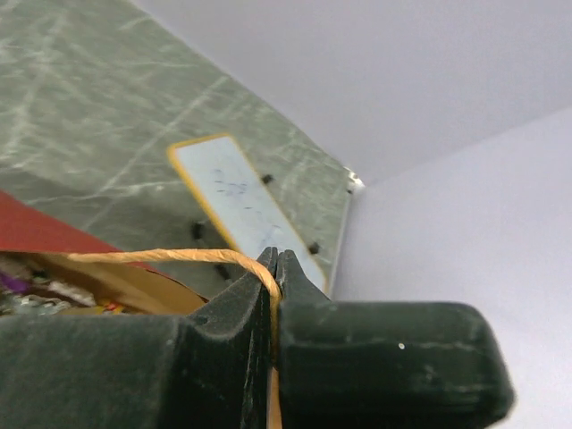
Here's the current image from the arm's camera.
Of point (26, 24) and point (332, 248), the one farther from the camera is point (332, 248).
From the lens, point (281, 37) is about 54 centimeters away.
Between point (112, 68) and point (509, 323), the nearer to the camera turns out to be point (509, 323).
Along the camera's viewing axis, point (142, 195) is 48 centimeters out.
